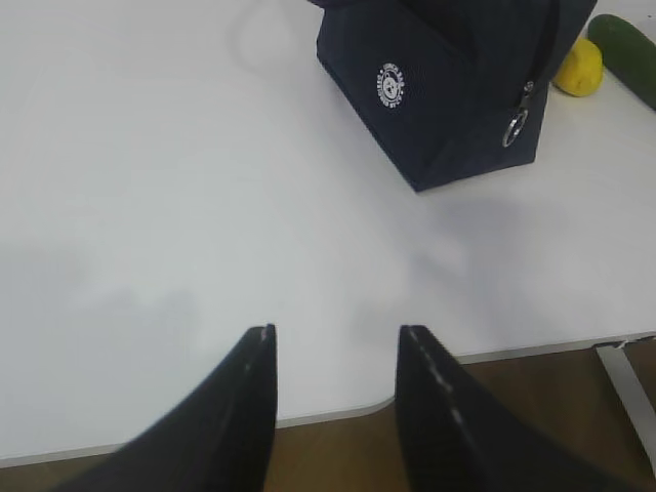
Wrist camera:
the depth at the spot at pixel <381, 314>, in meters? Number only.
0.314

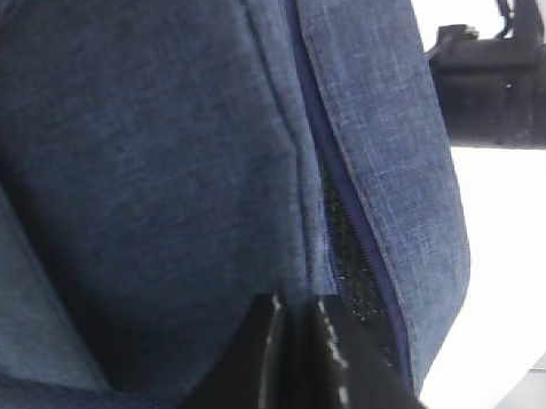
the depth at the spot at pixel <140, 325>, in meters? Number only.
0.116

